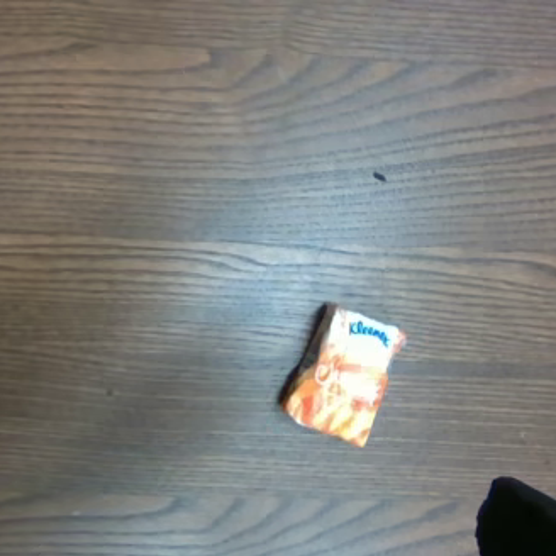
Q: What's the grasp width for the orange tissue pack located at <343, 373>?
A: 5 cm
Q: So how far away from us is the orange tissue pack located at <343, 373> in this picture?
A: 32 cm
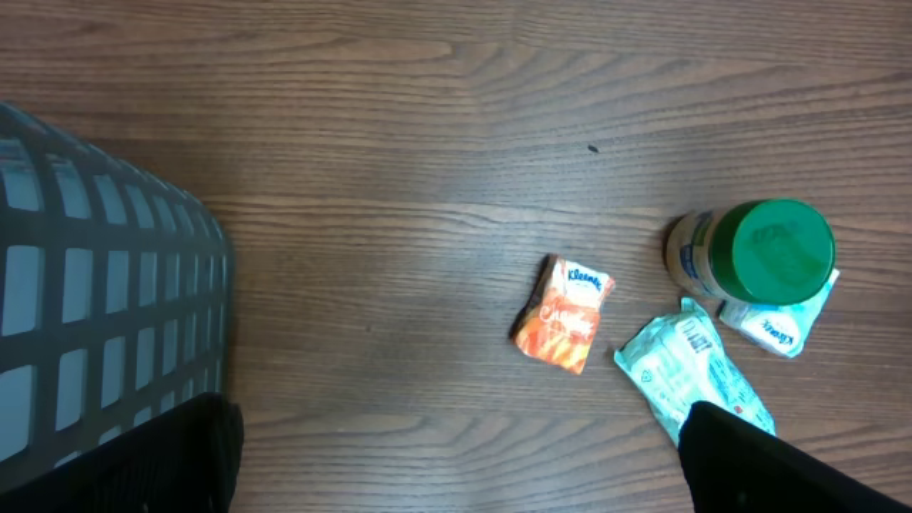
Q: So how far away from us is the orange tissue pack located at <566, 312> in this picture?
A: 33 cm
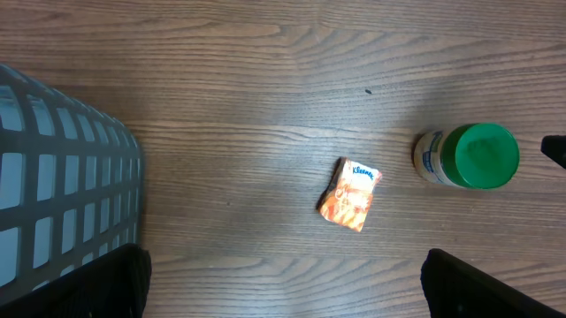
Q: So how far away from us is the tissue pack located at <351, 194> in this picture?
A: 32 cm
